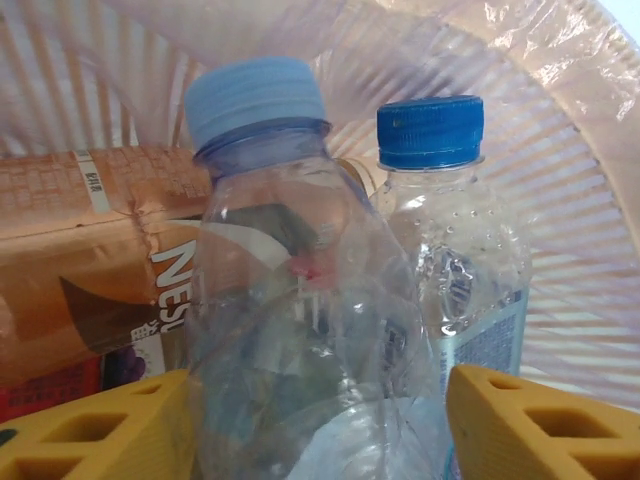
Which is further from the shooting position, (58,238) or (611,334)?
(611,334)

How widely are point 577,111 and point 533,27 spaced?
30 mm

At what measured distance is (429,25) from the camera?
4.47 inches

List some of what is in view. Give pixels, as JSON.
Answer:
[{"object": "dark-capped bottle", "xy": [450, 251]}, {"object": "pale blue cap", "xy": [256, 100]}]

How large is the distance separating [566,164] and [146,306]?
0.447 ft

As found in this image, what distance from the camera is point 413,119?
0.382 ft

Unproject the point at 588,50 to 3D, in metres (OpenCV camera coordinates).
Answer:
(0.074, -0.052, 0.106)

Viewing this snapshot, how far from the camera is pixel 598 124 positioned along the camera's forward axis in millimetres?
117

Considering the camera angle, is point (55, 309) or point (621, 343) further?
point (621, 343)

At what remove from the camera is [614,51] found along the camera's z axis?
0.105 meters

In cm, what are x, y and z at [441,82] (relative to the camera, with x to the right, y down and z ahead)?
(4.2, -5.3, 13.2)

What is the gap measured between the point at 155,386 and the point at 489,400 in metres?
0.066

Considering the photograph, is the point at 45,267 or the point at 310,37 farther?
the point at 310,37

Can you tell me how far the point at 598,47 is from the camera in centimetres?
10.5

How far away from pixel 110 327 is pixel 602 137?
15.1 centimetres

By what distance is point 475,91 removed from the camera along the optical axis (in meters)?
0.131

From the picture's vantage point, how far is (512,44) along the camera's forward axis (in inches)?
4.43

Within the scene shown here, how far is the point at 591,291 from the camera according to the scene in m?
0.134
